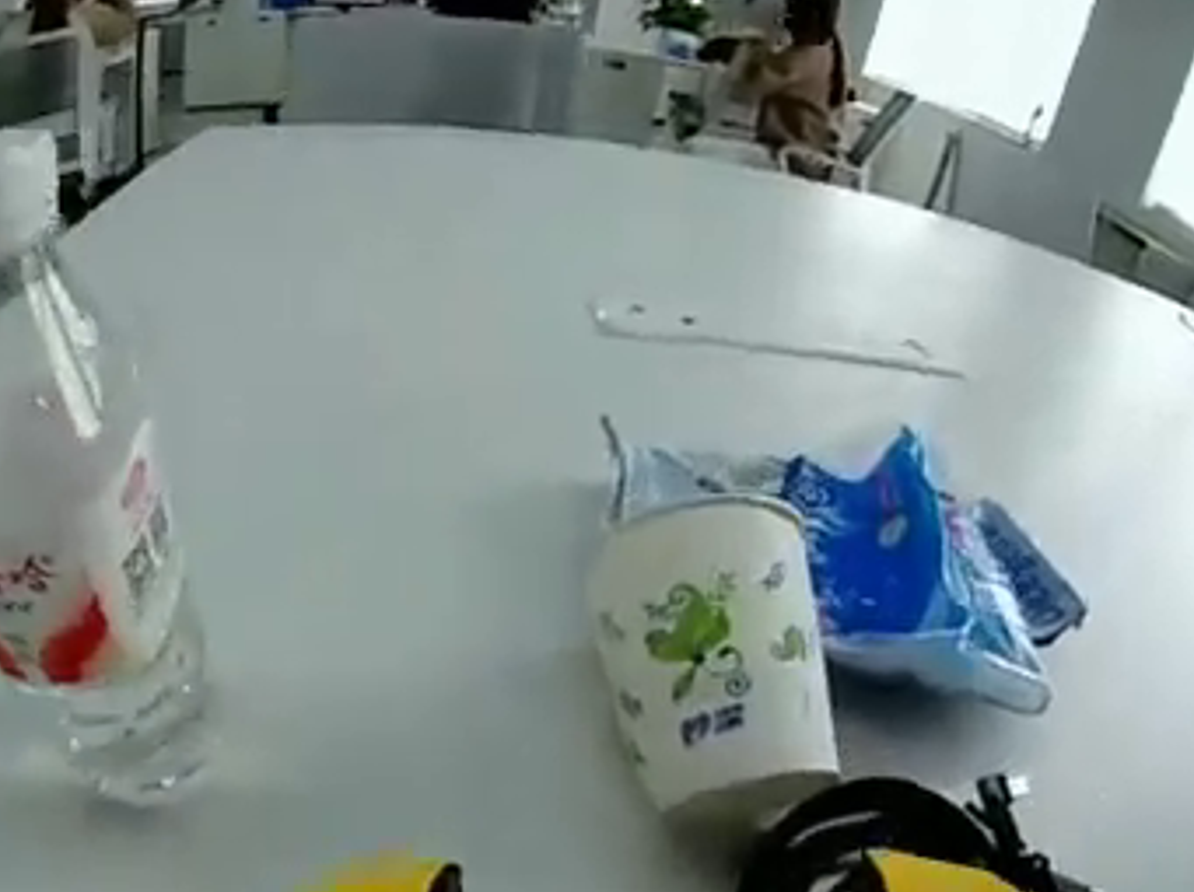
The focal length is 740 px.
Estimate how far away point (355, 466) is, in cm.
29.9
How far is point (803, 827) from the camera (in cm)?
20.3
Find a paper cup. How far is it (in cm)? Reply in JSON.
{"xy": [702, 603], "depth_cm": 19.7}
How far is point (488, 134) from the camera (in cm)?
84.1
